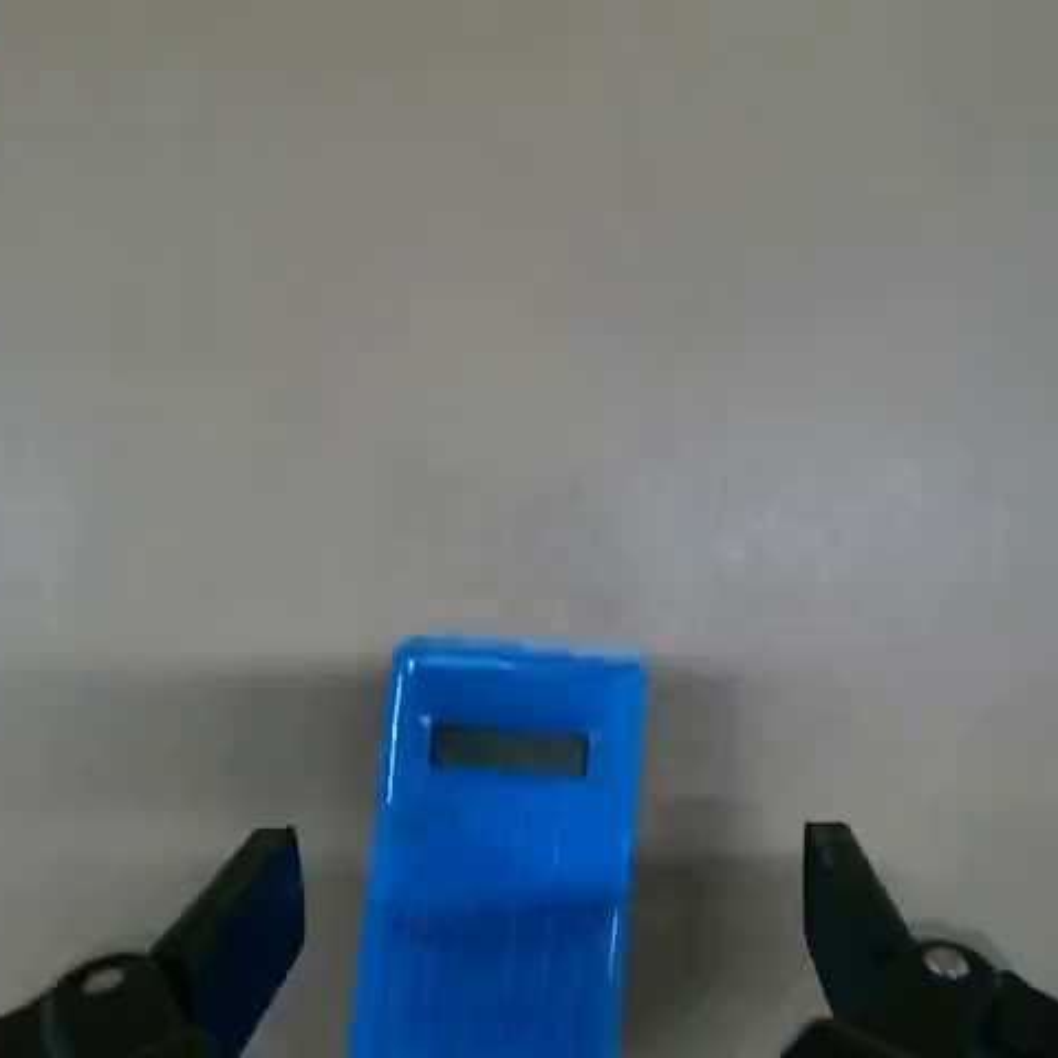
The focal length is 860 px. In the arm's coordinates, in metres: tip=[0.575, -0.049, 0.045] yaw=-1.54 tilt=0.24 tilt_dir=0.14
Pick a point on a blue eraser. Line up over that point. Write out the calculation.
Blue eraser: at (505, 827)
Spot straight below the gripper: (561, 827)
Error right in the image ≈ -0.011 m
Error up in the image ≈ -0.001 m
Image right, in the arm's axes = (cos(yaw), sin(yaw)) = (cos(-1.54), sin(-1.54)) = (0.031, -1.000)
Image up, in the arm's axes = (-sin(yaw), cos(yaw)) = (1.000, 0.031)
Move = error right × image right + error up × image up = -0.011 × (0.031, -1.000) + (-0.001) × (1.000, 0.031) = (-0.001, 0.011) m
Target = tip + move = (0.575, -0.049) + (-0.001, 0.011) = (0.574, -0.038) m
Distance to move = √((-0.001)² + 0.011²) = 0.011 m
Lined up before the move (within 0.02 m)? 0.011 < 0.02, so yes
